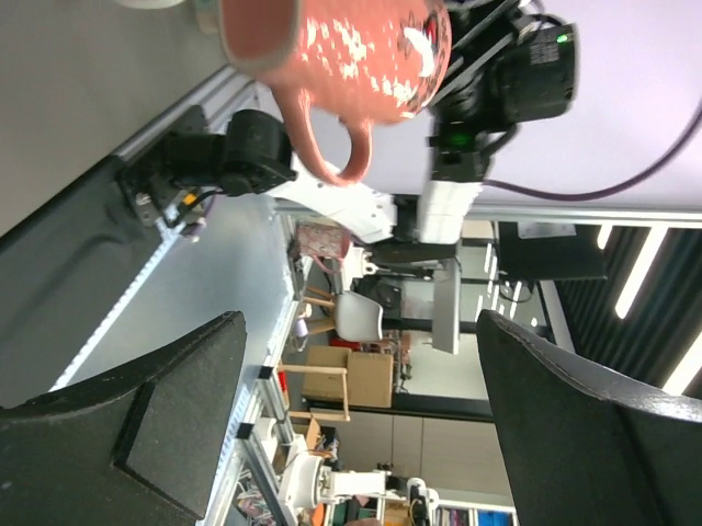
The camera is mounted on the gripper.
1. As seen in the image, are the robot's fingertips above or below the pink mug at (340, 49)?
below
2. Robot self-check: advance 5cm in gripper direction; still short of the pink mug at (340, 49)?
yep
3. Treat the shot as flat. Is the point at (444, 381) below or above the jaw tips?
below
